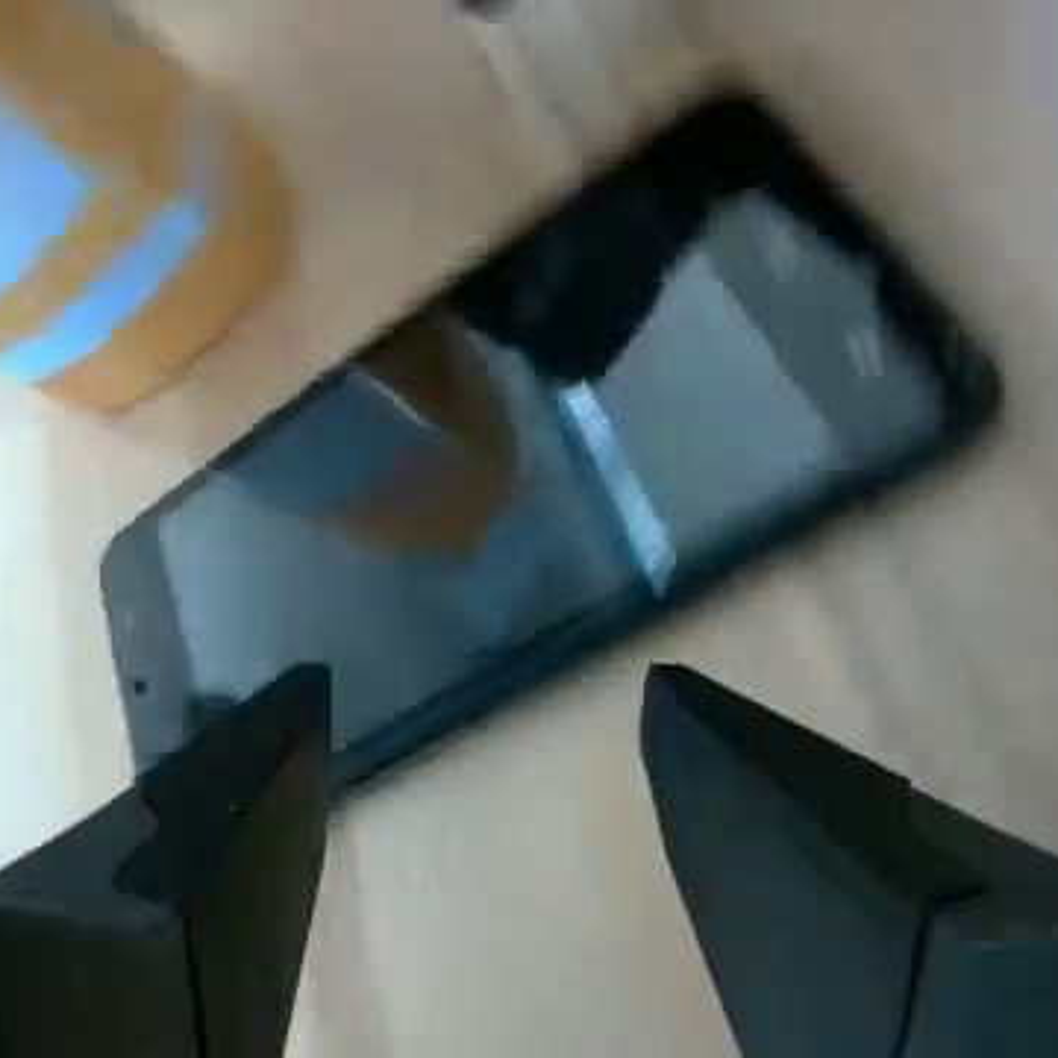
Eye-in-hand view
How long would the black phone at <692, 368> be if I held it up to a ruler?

15.5 cm.

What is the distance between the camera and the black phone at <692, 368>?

14.4 cm.

